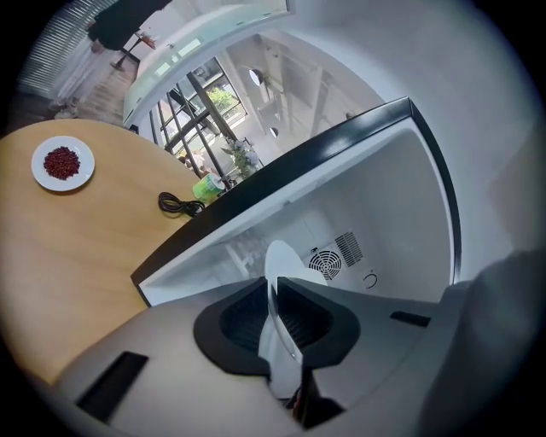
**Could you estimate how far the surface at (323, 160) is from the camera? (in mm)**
86

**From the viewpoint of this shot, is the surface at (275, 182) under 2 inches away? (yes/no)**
no

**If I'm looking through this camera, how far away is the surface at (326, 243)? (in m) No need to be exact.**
0.29

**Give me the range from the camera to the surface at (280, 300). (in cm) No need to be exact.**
10

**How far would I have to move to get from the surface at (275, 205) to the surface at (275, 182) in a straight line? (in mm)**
18

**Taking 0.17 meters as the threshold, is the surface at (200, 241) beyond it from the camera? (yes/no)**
no

